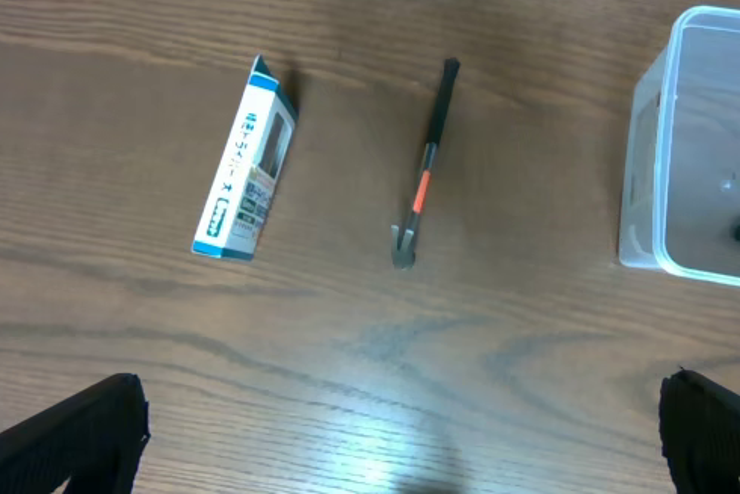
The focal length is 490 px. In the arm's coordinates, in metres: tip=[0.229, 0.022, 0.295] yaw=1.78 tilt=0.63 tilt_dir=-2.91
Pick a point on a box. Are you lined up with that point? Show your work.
Box: pixel (265, 124)
Spot straight below the gripper: (420, 329)
Gap right in the picture ≈ -0.113 m
Gap up in the picture ≈ 0.144 m
Picture right, in the arm's axes = (cos(yaw), sin(yaw)) = (cos(1.78), sin(1.78)) = (-0.208, 0.978)
Picture up, in the arm's axes = (-sin(yaw), cos(yaw)) = (-0.978, -0.208)
Move = gap right × picture right + gap up × picture up = -0.113 × (-0.208, 0.978) + 0.144 × (-0.978, -0.208) = (-0.117, -0.140) m
Target = tip + move = (0.229, 0.022) + (-0.117, -0.140) = (0.112, -0.118) m
Length of the move = √((-0.117)² + (-0.140)²) = 0.182 m
Lined up (within 0.02 m)? 0.182 ≥ 0.02, so no
